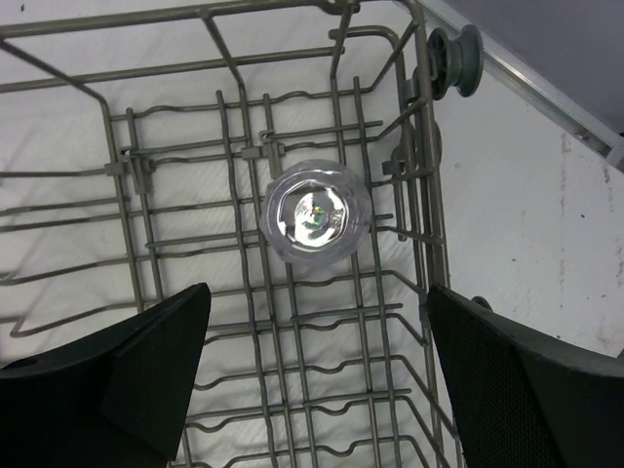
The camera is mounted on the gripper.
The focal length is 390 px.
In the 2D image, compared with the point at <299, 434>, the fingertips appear higher.
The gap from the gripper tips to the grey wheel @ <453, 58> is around 10.8 centimetres.
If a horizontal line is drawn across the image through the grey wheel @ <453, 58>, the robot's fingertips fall below it.
